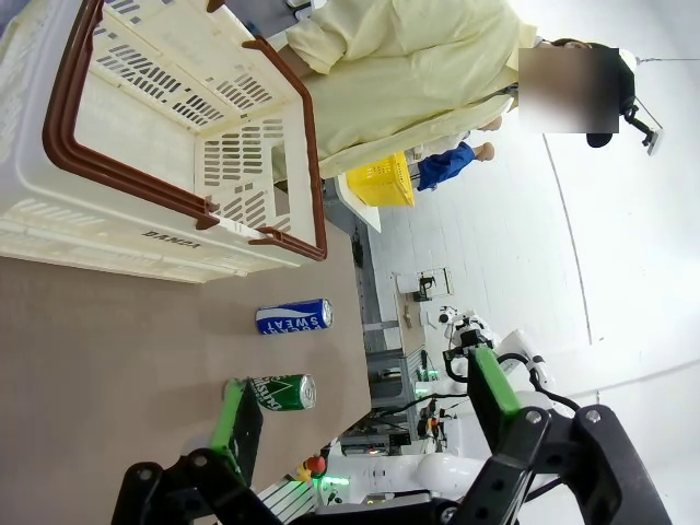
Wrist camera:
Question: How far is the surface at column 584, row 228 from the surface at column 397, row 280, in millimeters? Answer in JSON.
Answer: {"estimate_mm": 2523}

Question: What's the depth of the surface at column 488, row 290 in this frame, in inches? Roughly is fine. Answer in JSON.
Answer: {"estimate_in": 166}

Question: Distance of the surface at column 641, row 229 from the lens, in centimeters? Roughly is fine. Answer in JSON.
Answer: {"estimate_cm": 359}

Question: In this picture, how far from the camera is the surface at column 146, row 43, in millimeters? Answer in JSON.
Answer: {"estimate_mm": 355}

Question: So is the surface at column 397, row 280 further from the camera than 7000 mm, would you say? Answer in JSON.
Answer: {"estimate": false}

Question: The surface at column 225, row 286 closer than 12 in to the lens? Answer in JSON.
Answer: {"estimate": false}

